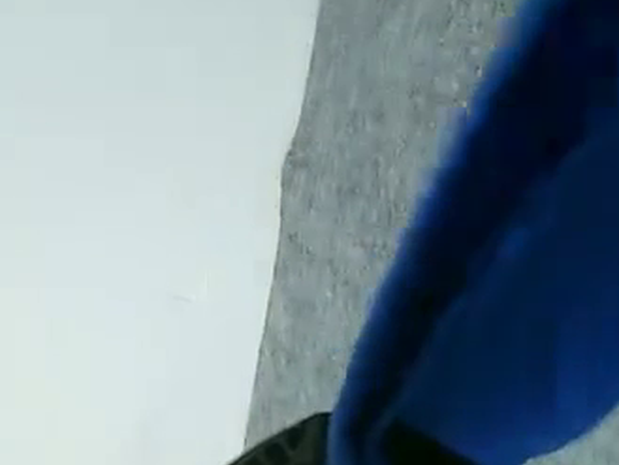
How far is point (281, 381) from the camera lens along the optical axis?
1.446 ft

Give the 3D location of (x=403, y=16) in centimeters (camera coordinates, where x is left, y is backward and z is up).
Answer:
(-3.7, -33.6, 8.4)

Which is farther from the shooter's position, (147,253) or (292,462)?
(147,253)

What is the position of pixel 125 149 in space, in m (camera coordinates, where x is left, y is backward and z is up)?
(0.077, -0.372, 0.034)

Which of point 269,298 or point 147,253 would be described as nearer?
point 147,253

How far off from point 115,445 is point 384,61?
0.237 metres

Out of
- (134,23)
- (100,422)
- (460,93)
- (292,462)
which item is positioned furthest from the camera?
(100,422)

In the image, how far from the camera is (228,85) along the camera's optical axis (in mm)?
380

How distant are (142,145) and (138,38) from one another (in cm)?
4.5

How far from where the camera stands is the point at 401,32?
0.338 meters

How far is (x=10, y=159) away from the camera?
35.3cm

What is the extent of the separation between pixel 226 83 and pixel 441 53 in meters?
0.103

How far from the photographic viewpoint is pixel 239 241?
419 millimetres

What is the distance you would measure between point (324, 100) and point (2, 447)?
219mm

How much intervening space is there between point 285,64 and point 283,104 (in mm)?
18

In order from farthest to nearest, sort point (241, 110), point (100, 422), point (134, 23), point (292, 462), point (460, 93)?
point (100, 422), point (241, 110), point (134, 23), point (460, 93), point (292, 462)

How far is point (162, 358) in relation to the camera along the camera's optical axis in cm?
42.9

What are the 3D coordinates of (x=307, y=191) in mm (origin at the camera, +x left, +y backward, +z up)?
(1, -402, 19)

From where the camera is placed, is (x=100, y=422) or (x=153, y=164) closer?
(x=153, y=164)

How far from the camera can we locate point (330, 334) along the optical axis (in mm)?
400

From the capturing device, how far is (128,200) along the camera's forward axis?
0.383 metres

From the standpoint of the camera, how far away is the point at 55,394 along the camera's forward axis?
409 millimetres

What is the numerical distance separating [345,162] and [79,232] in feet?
0.387
